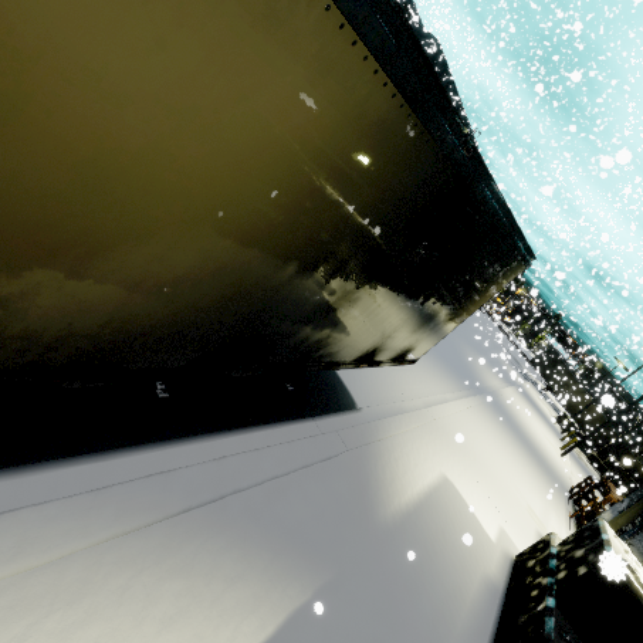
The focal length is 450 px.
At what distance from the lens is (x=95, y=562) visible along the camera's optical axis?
3.29 meters

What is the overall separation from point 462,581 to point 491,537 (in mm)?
2445

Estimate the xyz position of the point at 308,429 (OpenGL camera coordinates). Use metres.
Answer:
(-0.15, -1.52, -6.84)

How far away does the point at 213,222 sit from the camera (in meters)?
2.47

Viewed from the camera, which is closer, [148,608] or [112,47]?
[112,47]

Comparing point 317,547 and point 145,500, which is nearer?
point 145,500

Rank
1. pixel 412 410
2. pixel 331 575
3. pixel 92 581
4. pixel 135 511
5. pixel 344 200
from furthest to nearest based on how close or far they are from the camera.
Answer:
1. pixel 412 410
2. pixel 331 575
3. pixel 135 511
4. pixel 92 581
5. pixel 344 200

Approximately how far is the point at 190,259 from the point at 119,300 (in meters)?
0.43

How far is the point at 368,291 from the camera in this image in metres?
4.42

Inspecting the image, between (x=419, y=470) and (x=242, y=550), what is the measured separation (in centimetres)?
493

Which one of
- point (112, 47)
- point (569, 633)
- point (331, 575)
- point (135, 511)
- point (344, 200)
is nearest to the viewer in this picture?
point (112, 47)

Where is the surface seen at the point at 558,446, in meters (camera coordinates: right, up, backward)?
(14.66, -7.57, -27.66)

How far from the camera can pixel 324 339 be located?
4834mm

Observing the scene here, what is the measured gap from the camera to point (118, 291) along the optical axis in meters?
2.55

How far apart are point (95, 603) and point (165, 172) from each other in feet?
8.87

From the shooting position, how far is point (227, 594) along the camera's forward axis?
3.86 m

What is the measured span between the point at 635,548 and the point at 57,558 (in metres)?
10.6

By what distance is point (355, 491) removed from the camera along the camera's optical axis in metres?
6.29

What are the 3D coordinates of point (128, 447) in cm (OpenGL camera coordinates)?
(-166, -107, -430)

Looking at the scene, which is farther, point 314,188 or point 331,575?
point 331,575

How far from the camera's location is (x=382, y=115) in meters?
2.45

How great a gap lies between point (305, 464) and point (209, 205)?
4155 mm

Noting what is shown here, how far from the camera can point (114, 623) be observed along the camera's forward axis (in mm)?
3130
